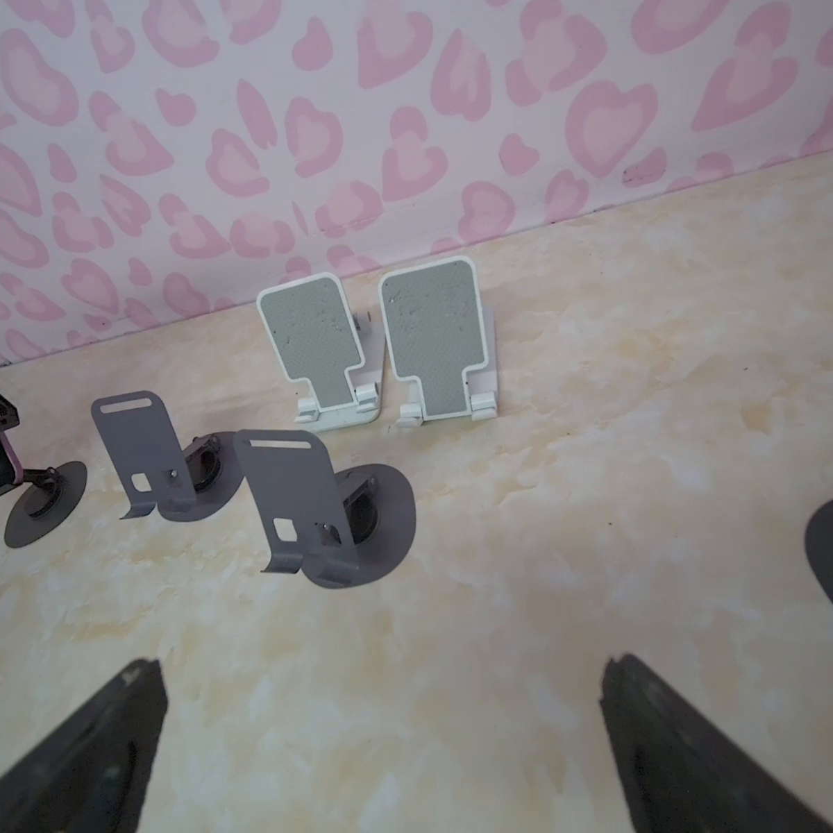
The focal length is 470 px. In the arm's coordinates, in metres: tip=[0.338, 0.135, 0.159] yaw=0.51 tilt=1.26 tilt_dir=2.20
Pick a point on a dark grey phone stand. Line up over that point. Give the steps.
Dark grey phone stand: at (339, 522)
Spot straight below the gripper: (497, 798)
Gap right in the image ~ -0.053 m
Gap up in the image ~ 0.103 m
Image right, in the arm's axes = (cos(yaw), sin(yaw)) = (cos(0.51), sin(0.51)) = (0.873, 0.488)
Image up, in the arm's axes = (-sin(yaw), cos(yaw)) = (-0.488, 0.873)
Move = gap right * image right + gap up * image up = -0.053 * (0.873, 0.488) + 0.103 * (-0.488, 0.873) = (-0.097, 0.064) m
New position = tip + move = (0.338, 0.135) + (-0.097, 0.064) = (0.241, 0.199) m
Distance to move = sqrt((-0.097)**2 + 0.064**2) = 0.116 m
Lined up before the move (within 0.02 m)? 0.116 >= 0.02, so no
